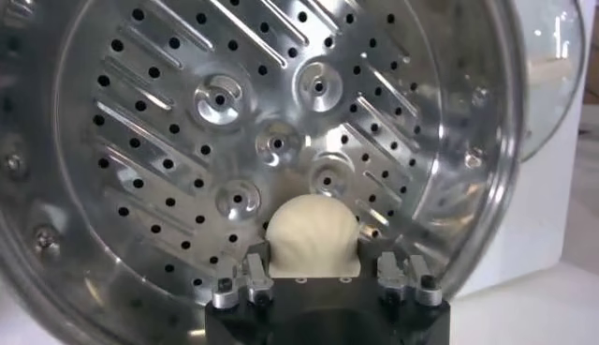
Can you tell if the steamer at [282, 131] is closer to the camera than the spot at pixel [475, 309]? yes
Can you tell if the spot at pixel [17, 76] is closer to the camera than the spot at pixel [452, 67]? yes
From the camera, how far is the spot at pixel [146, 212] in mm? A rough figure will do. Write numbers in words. two hundred eighteen millimetres
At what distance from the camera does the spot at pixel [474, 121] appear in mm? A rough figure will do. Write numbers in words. two hundred twenty-seven millimetres
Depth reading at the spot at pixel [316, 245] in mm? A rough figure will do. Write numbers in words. two hundred twenty-six millimetres
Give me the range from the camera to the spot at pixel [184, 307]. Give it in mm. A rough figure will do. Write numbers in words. two hundred thirty-two millimetres
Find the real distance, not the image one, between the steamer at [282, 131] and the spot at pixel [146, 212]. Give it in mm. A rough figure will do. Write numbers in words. one hundred thirteen millimetres
